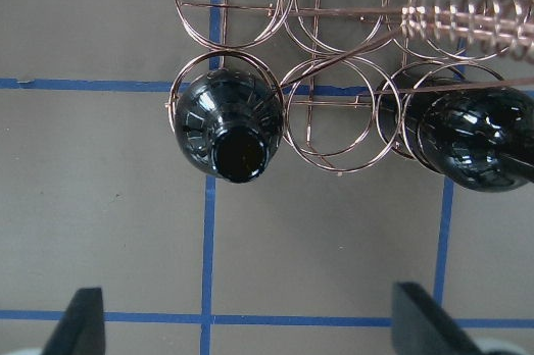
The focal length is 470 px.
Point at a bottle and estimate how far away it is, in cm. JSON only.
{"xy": [224, 133], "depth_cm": 20.8}
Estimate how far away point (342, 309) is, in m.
0.485
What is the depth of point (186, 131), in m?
0.294
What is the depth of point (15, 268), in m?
0.480
